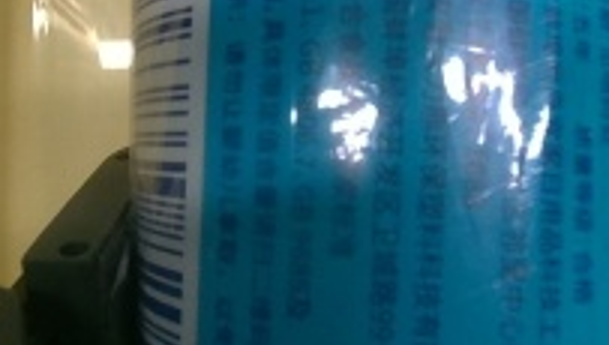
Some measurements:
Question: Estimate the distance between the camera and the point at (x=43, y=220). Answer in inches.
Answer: 9.5

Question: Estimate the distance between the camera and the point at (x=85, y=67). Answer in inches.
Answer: 9.5

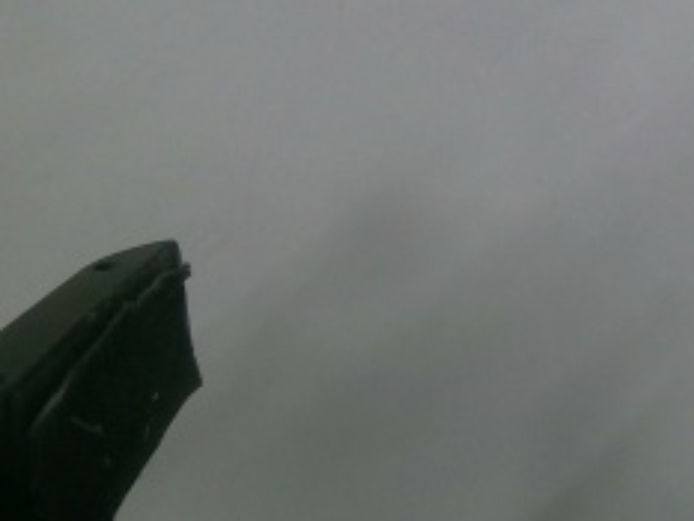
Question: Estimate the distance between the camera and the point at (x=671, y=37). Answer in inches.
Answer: 6.0

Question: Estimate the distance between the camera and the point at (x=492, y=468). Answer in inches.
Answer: 5.9

